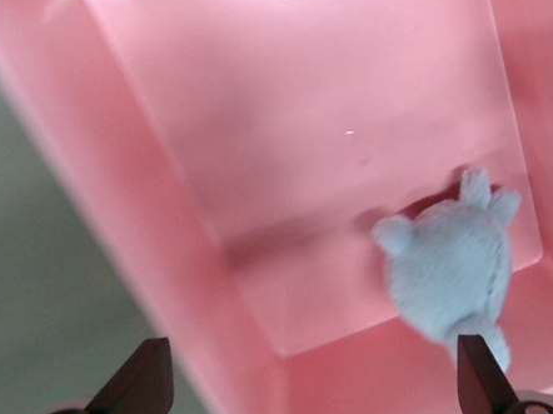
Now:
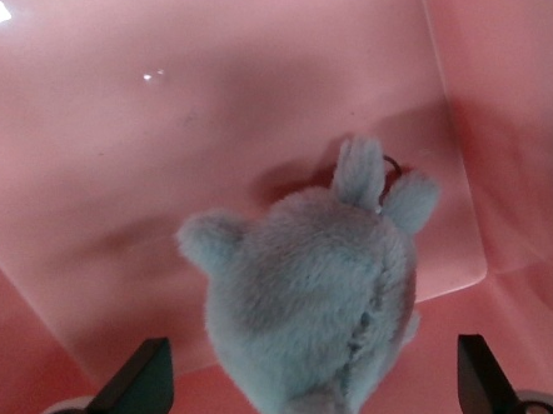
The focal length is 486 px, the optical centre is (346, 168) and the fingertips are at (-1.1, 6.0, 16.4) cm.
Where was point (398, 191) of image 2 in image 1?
[496, 200]
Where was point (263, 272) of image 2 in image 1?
[435, 249]
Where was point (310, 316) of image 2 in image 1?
[465, 274]
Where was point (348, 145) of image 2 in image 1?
[468, 173]
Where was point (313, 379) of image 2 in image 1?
[470, 309]
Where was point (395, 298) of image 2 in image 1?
[507, 262]
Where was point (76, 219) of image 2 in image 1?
[286, 229]
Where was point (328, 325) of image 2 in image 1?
[475, 278]
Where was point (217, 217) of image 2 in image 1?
[397, 219]
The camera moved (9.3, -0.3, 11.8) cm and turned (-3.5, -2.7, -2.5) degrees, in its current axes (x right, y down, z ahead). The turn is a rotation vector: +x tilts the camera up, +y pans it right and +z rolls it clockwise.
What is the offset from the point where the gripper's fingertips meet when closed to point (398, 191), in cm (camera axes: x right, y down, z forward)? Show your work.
Same point in image 1: (496, 200)
Lens distortion: small
Corrected for the turn = (496, 200) rotated by (3.5, 2.7, 2.5) degrees = (520, 178)
Disparity in x = 520 - 398 = 122 px
Pixels from centre = 520 - 346 = 174 px
Depth = (focal length * move right - pixels from centre * move ahead) / disparity = (486 * 9.3 - 174 * 11.8) / 122 = (4519.8 - 2053.2) / 122 = 2466.6 / 122 = 20.2 cm
Right of the camera = (x - centre x) * depth / focal length = (398 - 346) * 20.2 / 486 = 2.2 cm
Down from the camera = (y - centre y) * depth / focal length = (191 - 168) * 20.2 / 486 = 1.0 cm
From the fingertips = (right, down, depth) - fingertips = (2.2, 1.0, 20.2) - (-1.1, 6.0, 16.4) = (3.3, -5.0, 3.8) cm
Would the fingertips close on that exact spot? no
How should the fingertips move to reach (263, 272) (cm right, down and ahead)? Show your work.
Same point in image 1: (435, 249)
Lens distortion: small
Corrected for the turn = (435, 249) rotated by (3.5, 2.7, 2.5) degrees = (455, 224)
Disparity in x = 455 - 263 = 192 px
Pixels from centre = 455 - 346 = 109 px
Depth = (focal length * move right - pixels from centre * move ahead) / disparity = (486 * 9.3 - 109 * 11.8) / 192 = (4519.8 - 1286.2) / 192 = 3233.6 / 192 = 16.8 cm
Right of the camera = (x - centre x) * depth / focal length = (263 - 346) * 16.8 / 486 = -2.9 cm
Down from the camera = (y - centre y) * depth / focal length = (272 - 168) * 16.8 / 486 = 3.6 cm
From the fingertips = (right, down, depth) - fingertips = (-2.9, 3.6, 16.8) - (-1.1, 6.0, 16.4) = (-1.8, -2.4, 0.4) cm
Would the fingertips close on that exact spot? no
